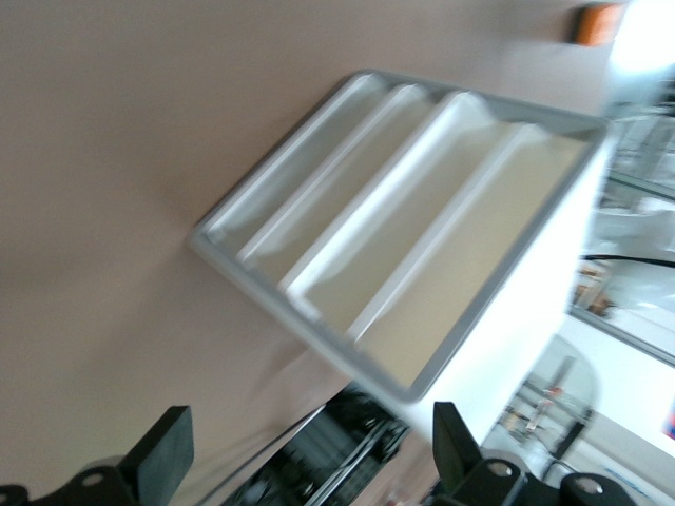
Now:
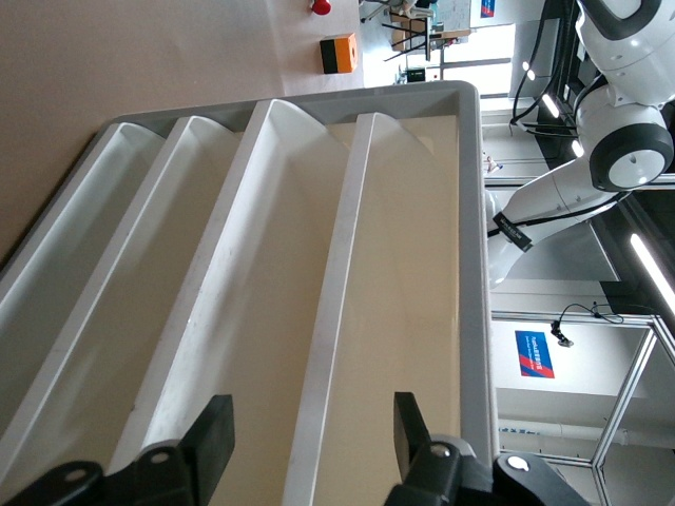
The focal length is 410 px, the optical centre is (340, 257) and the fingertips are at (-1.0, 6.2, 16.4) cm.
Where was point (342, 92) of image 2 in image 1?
[515, 100]
